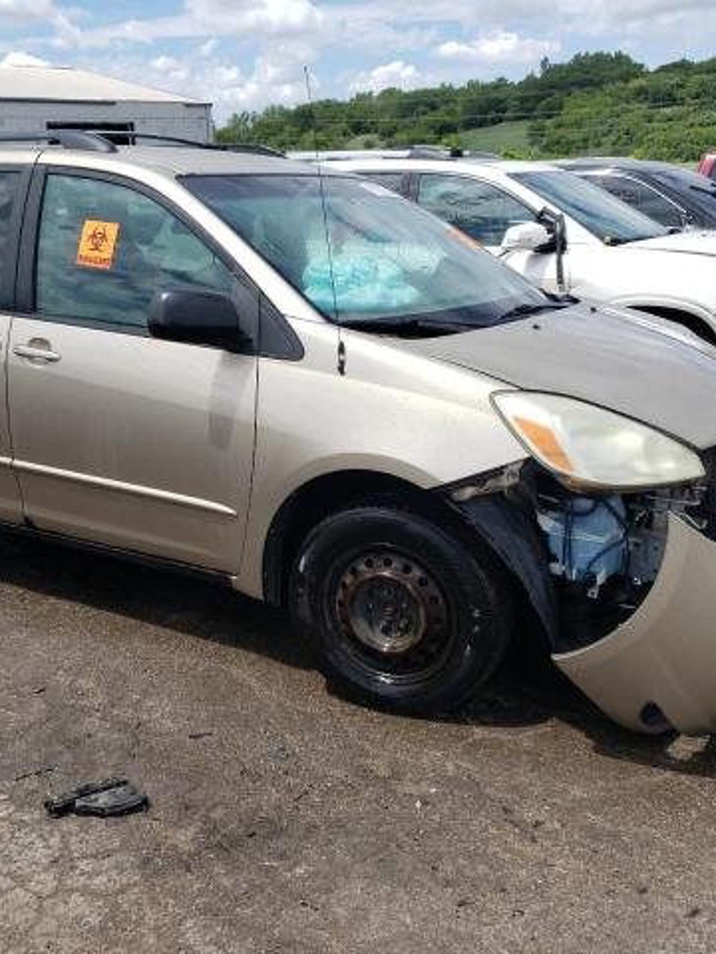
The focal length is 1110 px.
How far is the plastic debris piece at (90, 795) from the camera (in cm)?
312.3
